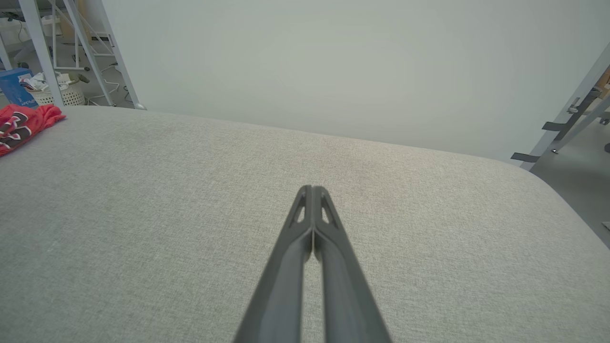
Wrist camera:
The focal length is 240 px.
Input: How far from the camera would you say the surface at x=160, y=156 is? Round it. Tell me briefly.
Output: Roughly 35 cm.
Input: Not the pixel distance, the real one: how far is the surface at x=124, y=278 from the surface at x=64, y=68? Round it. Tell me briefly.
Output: Estimated: 222 cm.
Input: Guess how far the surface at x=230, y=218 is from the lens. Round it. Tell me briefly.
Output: Close to 27 cm.
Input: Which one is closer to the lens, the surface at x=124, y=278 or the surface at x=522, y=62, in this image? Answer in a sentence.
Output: That would be the surface at x=124, y=278.
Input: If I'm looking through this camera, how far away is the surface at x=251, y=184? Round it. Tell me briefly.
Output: Somewhere near 31 cm.
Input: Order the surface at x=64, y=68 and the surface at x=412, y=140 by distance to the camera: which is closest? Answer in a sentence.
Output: Pretty sure it's the surface at x=412, y=140.
